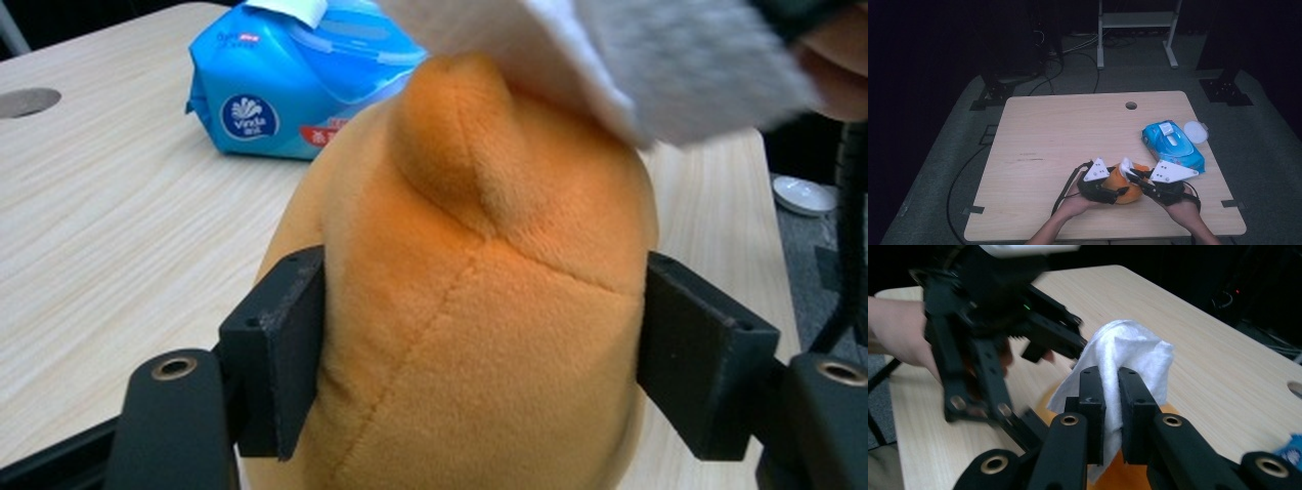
which is deeper pixel column 80, row 252 or the toy near column 482, row 307
Format: JSON
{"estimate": "pixel column 80, row 252"}
Depth estimate for pixel column 289, row 241, please. (in centimetres) Format: JSON
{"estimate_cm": 10}
Find the distance between pixel column 56, row 333 and the camera. (in centimetres) Format: JSON
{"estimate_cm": 19}
How far into the scene is pixel column 399, row 325, counting from the camera? (in centimetres) Format: JSON
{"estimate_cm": 7}
I want to know how far pixel column 106, row 327 is from the camera. (in centimetres) Format: JSON
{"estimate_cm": 19}
Which is further into the scene, pixel column 560, row 229 or pixel column 698, row 162? Format: JSON
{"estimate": "pixel column 698, row 162"}
